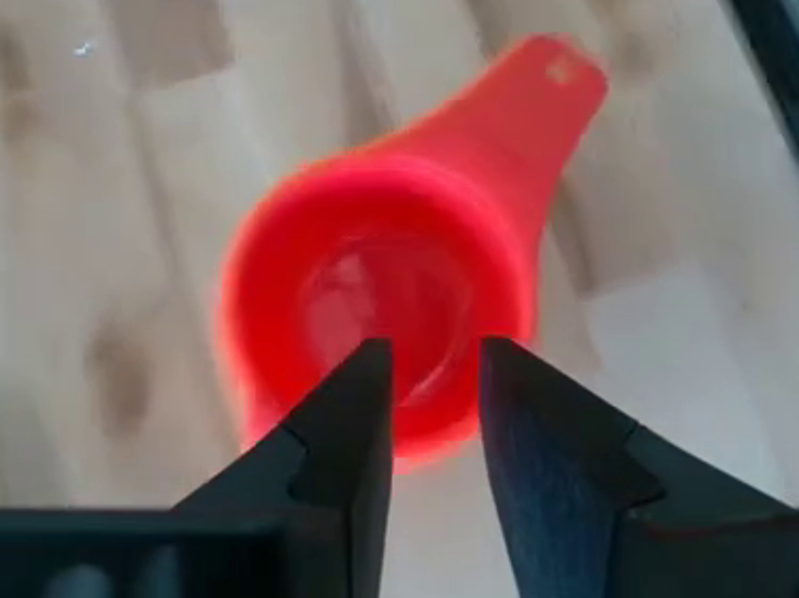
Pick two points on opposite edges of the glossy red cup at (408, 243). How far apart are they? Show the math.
True size ≈ 7.6 cm
Edges: (263, 200), (535, 281)
Apparent size = √((535 - 263)² + (281 - 200)²) = 284 px
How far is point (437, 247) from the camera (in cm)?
20.8
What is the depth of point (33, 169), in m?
0.25
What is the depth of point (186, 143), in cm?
24.9
